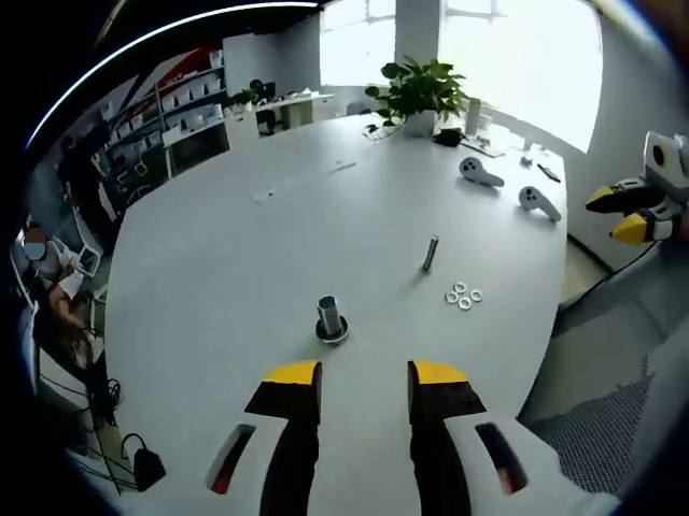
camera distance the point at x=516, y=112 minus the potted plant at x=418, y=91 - 85 centimeters.
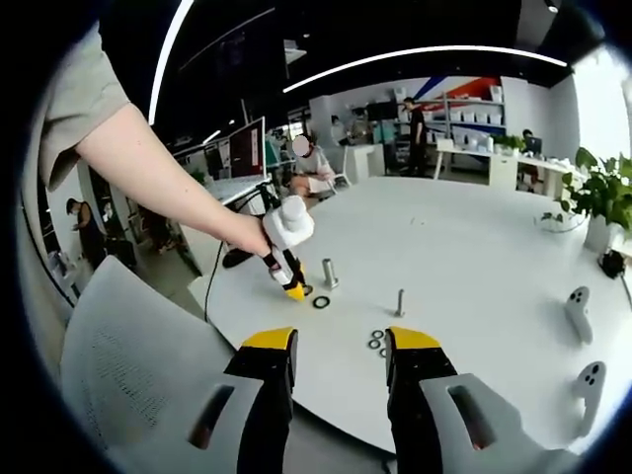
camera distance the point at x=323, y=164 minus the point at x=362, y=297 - 197 centimeters.
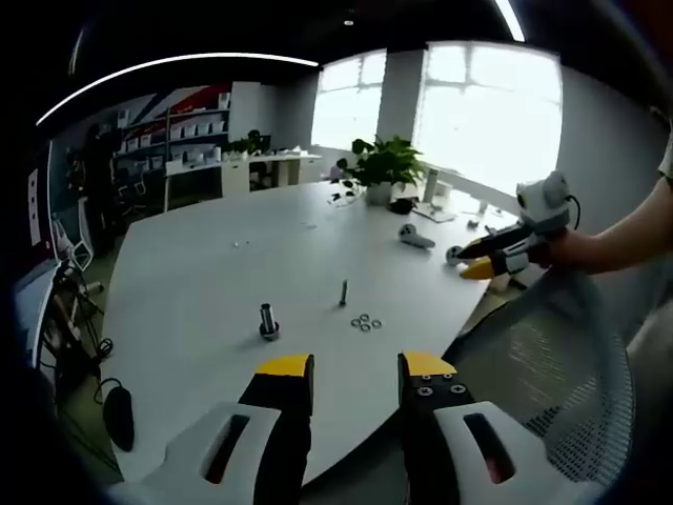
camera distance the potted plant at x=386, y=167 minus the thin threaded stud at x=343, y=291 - 54 centimeters.
